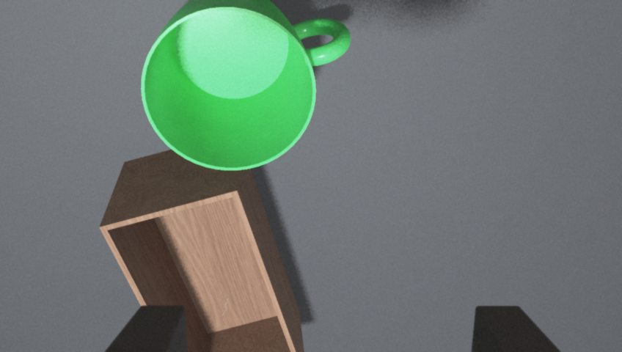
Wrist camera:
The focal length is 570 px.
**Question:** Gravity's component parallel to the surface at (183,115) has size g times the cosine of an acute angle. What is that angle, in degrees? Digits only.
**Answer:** 4

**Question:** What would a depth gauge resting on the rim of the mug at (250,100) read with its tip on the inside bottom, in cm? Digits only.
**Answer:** 8.9

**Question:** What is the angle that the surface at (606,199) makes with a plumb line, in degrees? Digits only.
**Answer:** 90

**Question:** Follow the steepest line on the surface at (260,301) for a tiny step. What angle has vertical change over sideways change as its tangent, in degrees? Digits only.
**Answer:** 0

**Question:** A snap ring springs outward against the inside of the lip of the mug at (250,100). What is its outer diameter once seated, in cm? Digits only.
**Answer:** 8.8

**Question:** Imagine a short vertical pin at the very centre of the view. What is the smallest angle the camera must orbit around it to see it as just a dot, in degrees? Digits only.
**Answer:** 30

